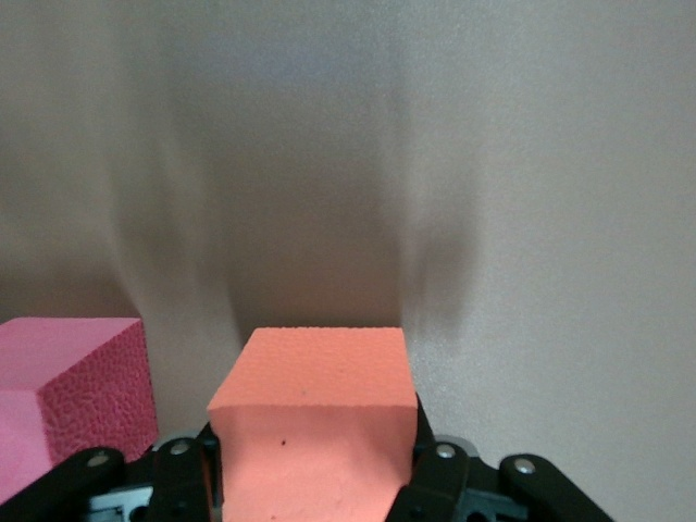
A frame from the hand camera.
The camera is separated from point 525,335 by 7 inches.
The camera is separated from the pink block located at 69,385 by 5 inches.
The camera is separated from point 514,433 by 7 inches.
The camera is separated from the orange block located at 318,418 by 4 inches.
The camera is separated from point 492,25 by 6 inches.
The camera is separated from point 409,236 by 7 inches.
